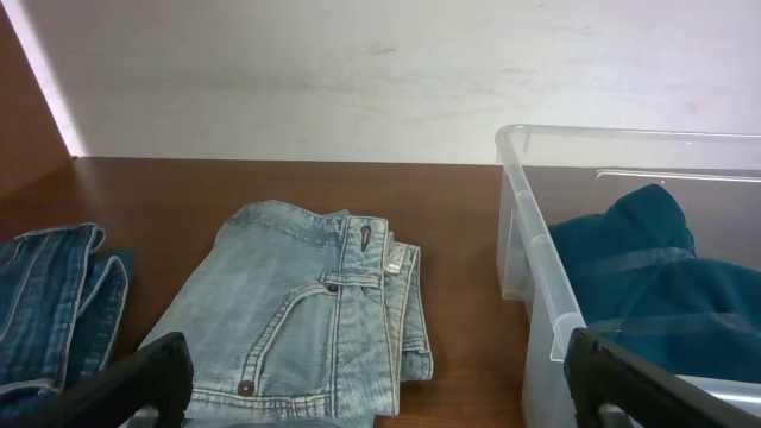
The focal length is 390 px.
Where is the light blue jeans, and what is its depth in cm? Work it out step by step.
Location: (291, 310)
Edge pixels: (165, 313), (422, 313)
Size in the image = 422 - 165 = 257 px
True size ≈ 19.6 cm
Distance from the camera = focal length · true size / size in the image = 390 · 19.6 / 257 = 29.7 cm
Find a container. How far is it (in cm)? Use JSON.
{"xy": [607, 161], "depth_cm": 35.3}
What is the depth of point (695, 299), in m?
0.237
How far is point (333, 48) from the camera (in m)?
0.554
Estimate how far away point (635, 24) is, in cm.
51.1
